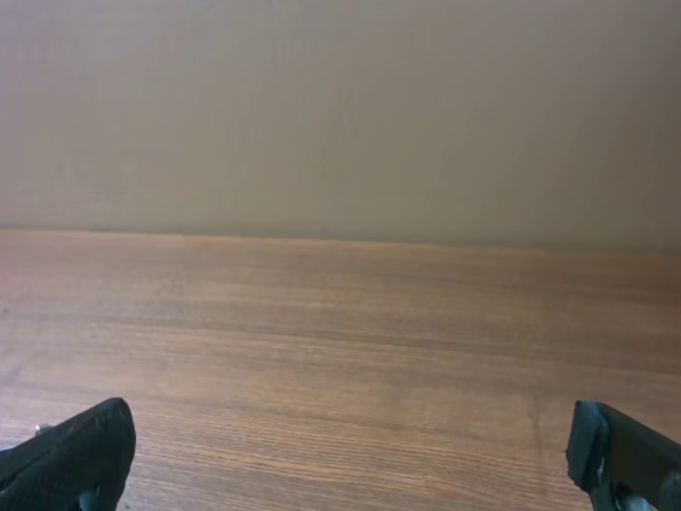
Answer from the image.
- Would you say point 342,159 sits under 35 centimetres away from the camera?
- No
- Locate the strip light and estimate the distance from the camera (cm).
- I can't tell, because I don't see any strip light.
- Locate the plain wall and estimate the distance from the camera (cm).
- 363,115, 58.1 centimetres
